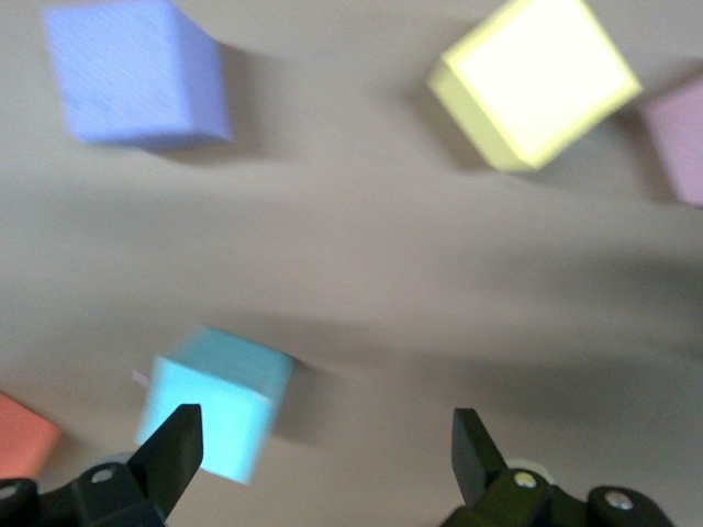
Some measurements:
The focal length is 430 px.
Input: Could you estimate how much farther the orange block seen at (x=22, y=434) is from the camera than the yellow block seen at (x=535, y=79)?
[a] 17.9 cm
[b] 33.9 cm
[c] 64.1 cm
[d] 9.5 cm
Output: [d] 9.5 cm
Input: camera distance: the blue block seen at (x=214, y=401) less than the point at (x=462, y=424)?
[a] No
[b] Yes
Output: [a] No
Input: What distance separates the purple block seen at (x=137, y=70) from the camera?
[a] 10.5 cm
[b] 5.5 cm
[c] 20.2 cm
[d] 38.7 cm
Output: [c] 20.2 cm
